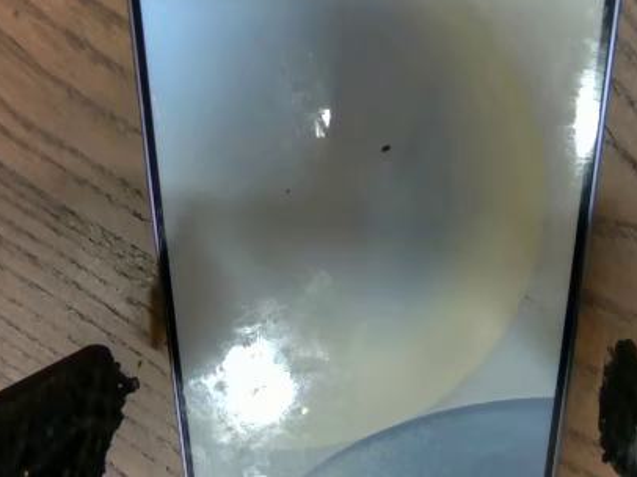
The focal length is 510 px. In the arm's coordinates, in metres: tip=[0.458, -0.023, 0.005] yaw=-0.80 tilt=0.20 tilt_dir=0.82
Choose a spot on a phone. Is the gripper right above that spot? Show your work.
Phone: at (375, 46)
Where the gripper would land: (363, 369)
Gap right in the picture ≈ 0.001 m
Gap up in the picture ≈ 0.060 m
Picture right, in the arm's axes = (cos(yaw), sin(yaw)) = (cos(-0.80), sin(-0.80)) = (0.697, -0.717)
Picture up, in the arm's axes = (-sin(yaw), cos(yaw)) = (0.717, 0.697)
Move = gap right × picture right + gap up × picture up = 0.001 × (0.697, -0.717) + 0.060 × (0.717, 0.697) = (0.044, 0.041) m
Target = tip + move = (0.458, -0.023) + (0.044, 0.041) = (0.502, 0.018) m
Length of the move = √(0.044² + 0.041²) = 0.060 m
Lined up (within 0.02 m)? 0.060 ≥ 0.02, so no
